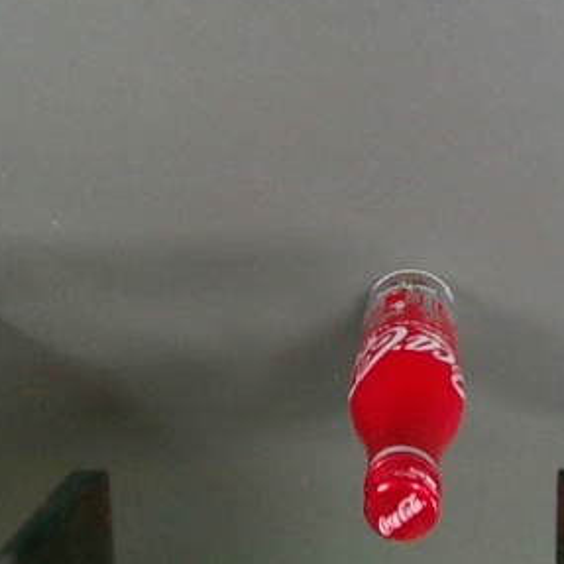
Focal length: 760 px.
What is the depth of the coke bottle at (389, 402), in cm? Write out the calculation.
True size ≈ 4.8 cm
Edge pixels: (351, 396), (461, 415)
Size in the image = sqrt((461 - 351)^2 + (415 - 396)^2) = 112 px
Distance from the camera = focal length * true size / size in the image = 760 * 4.8 / 112 = 32.6 cm
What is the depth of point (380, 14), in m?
0.40
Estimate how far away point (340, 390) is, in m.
0.46
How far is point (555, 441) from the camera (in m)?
0.47
